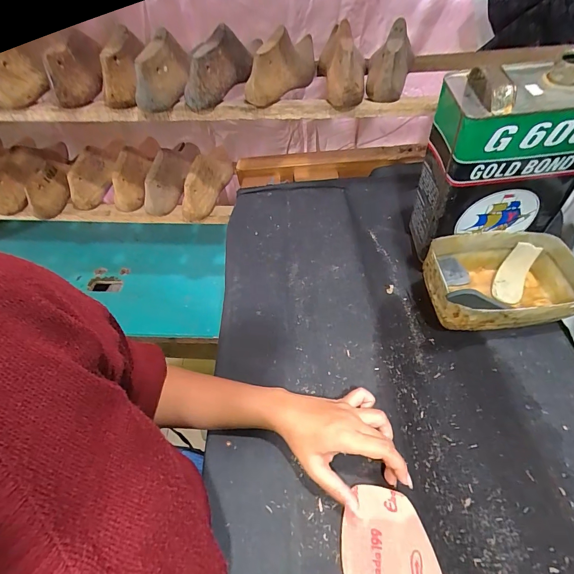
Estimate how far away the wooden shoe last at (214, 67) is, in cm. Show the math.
Edges: (185, 104), (244, 45)
Physical size ≈ 12.9 cm
Size in the image = √((244 − 185)² + (104 − 45)²) = 83 px
Focal length ≈ 340 px
Depth = focal length × physical size ÷ size in the image = 340 × 12.9 ÷ 83 = 52.8 cm
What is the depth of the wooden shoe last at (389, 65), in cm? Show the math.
Edges: (404, 18), (374, 102)
Physical size ≈ 12.4 cm
Size in the image = √((404 − 374)² + (102 − 18)²) = 89 px
Depth = focal length × physical size ÷ size in the image = 340 × 12.4 ÷ 89 = 47.4 cm
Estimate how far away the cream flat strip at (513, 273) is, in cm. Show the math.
Edges: (527, 242), (501, 302)
Physical size ≈ 9.2 cm
Size in the image = √((527 − 501)² + (302 − 242)²) = 65 px
Depth = focal length × physical size ÷ size in the image = 340 × 9.2 ÷ 65 = 48.1 cm
